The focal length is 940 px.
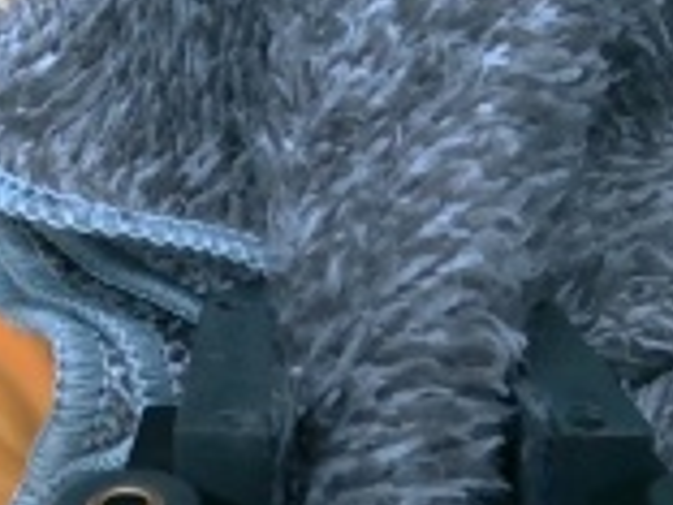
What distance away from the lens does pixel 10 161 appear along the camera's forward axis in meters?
0.092

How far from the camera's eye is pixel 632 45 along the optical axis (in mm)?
94

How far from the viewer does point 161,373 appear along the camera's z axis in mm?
95

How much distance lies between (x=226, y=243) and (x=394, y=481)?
0.030 meters

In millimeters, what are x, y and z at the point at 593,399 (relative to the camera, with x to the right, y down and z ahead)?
(21, 12, 78)

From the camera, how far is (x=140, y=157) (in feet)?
0.310

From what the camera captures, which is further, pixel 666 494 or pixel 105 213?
pixel 105 213

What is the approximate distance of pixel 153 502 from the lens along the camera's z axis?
69 millimetres

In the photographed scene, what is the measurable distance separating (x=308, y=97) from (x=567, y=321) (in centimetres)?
3.3

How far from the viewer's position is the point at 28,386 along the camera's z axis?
0.370ft

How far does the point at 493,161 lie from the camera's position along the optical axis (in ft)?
0.274

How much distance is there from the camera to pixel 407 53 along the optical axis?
8.7 centimetres

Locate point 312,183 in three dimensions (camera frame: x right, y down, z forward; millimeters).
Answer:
(-2, -6, 88)

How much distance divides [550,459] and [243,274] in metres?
0.036

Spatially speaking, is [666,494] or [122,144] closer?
[666,494]

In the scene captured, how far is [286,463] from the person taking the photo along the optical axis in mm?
80

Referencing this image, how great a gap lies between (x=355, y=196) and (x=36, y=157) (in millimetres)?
33

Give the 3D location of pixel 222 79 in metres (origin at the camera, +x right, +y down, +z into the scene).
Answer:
(-0.012, -0.017, 0.094)
